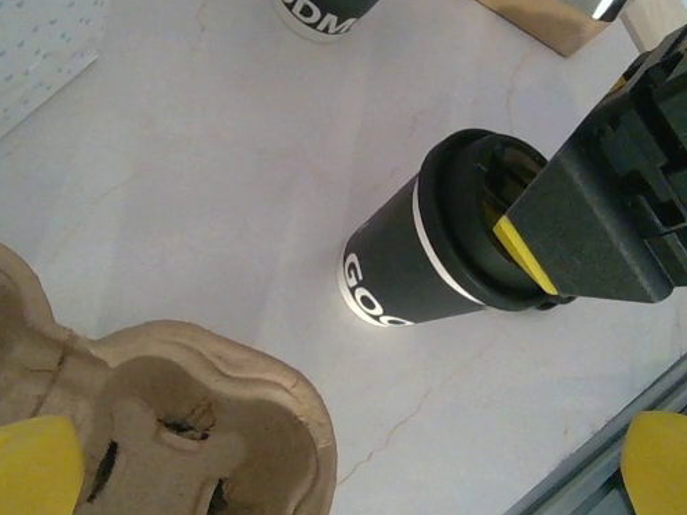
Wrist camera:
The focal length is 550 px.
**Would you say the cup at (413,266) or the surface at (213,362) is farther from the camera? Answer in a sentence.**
Of the cup at (413,266) and the surface at (213,362), the more remote from the camera is the cup at (413,266).

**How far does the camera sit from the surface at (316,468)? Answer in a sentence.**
From the viewpoint of this photo, the surface at (316,468) is 0.210 metres away.

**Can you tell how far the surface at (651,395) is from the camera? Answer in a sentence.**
The distance between the lens and the surface at (651,395) is 0.443 metres.

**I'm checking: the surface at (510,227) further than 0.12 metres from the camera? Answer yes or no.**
Yes

